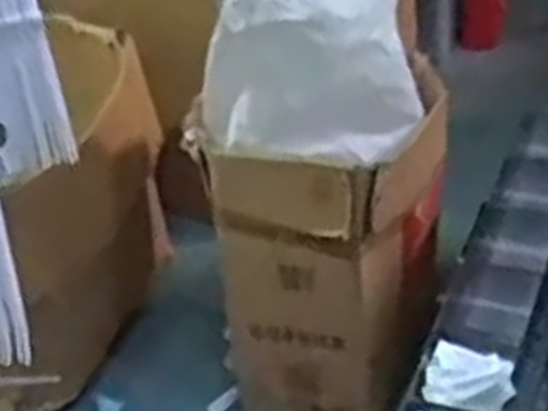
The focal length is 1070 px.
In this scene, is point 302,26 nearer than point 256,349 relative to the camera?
Yes

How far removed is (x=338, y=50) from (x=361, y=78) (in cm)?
7.3

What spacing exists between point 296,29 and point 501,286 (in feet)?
1.75

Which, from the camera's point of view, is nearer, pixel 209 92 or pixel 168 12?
pixel 209 92

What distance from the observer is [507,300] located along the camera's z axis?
5.538 feet

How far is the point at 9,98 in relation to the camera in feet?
1.25

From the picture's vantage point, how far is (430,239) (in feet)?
6.18

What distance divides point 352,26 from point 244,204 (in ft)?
1.09

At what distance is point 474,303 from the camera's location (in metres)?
1.69

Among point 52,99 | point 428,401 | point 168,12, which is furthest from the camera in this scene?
point 168,12

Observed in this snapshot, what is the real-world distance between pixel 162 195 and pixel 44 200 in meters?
0.46

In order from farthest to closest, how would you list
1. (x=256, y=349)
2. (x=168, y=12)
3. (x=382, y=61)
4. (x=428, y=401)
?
(x=168, y=12) → (x=256, y=349) → (x=382, y=61) → (x=428, y=401)

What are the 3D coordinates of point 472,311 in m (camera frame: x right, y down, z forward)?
(0.315, 0.167, 1.689)

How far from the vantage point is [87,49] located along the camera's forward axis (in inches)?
83.62

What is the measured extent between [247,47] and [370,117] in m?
0.24

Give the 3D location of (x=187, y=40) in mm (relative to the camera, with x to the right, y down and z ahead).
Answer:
(-167, -322, 2081)

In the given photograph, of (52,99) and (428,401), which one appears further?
(428,401)

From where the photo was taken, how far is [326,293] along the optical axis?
173.3cm

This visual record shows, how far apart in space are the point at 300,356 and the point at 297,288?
5.19 inches

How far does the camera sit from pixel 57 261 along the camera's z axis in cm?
189.3

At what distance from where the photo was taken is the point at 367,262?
173.7cm

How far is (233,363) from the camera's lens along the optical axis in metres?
1.89

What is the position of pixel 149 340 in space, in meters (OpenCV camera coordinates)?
(-0.227, 0.247, 1.999)
